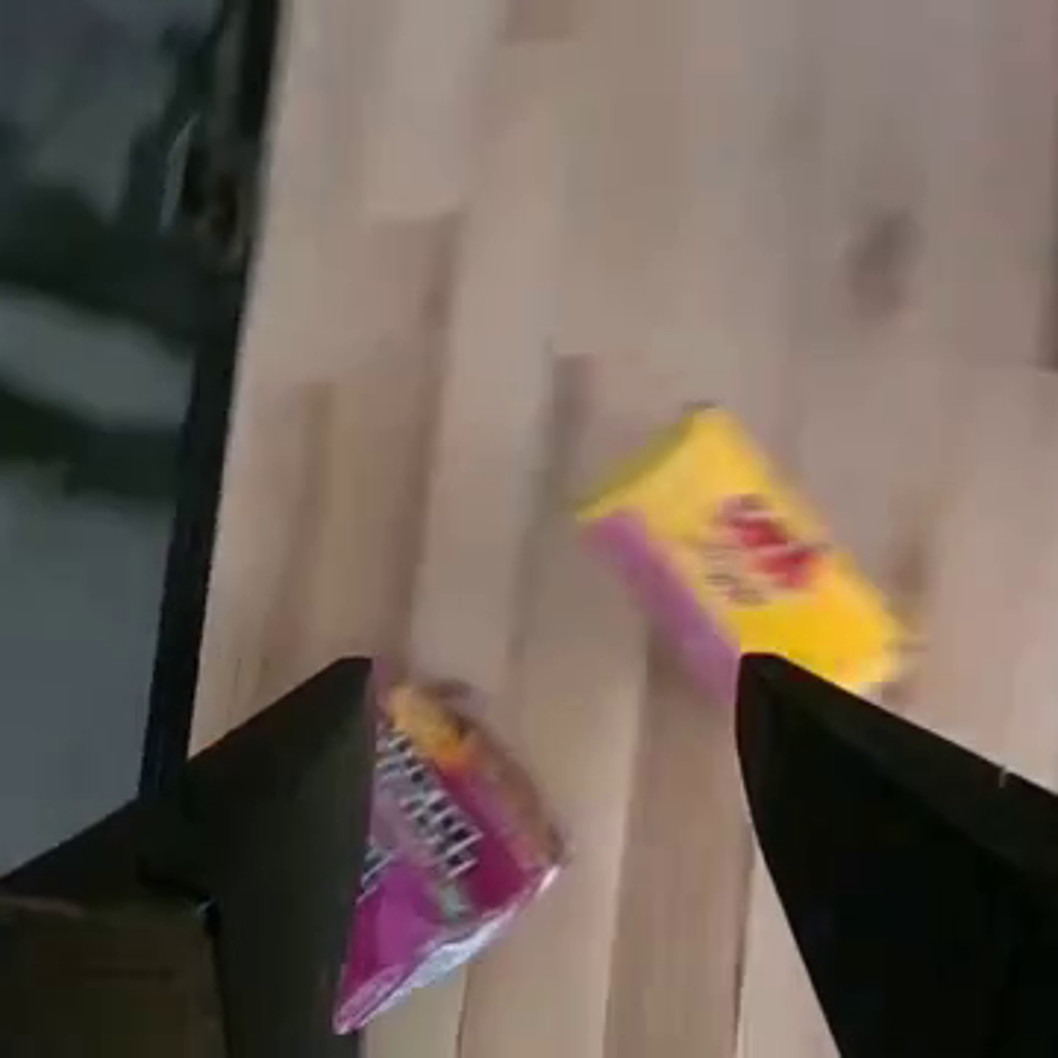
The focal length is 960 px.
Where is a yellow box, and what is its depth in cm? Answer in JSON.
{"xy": [747, 559], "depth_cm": 20.8}
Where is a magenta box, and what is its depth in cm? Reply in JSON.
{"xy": [445, 839], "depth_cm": 26.2}
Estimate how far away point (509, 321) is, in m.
0.370
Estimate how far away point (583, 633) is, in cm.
34.7
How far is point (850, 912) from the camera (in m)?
0.080
